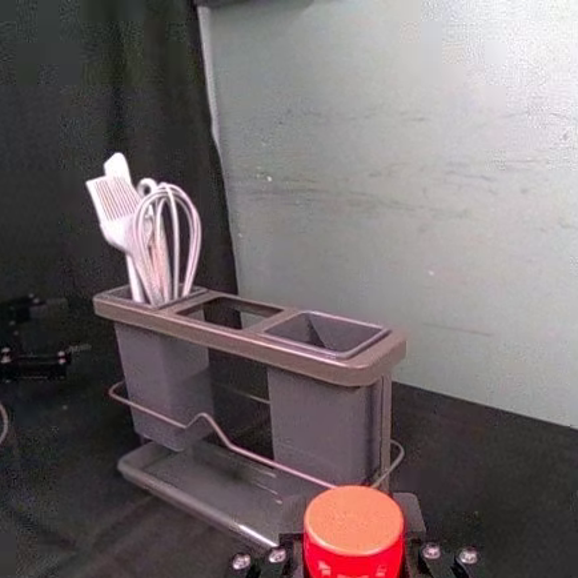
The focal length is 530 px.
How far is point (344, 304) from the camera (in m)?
0.95
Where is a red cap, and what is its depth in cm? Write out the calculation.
Pixel: (353, 546)
Edge pixels: (304, 548), (404, 548)
Size in pixels = 404 − 304 = 100 px
Real size ≈ 2.5 cm
Depth = focal length × real size / size in pixels = 530 × 2.5 / 100 = 13.2 cm
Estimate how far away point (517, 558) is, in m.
0.35
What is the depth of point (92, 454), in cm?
47.1
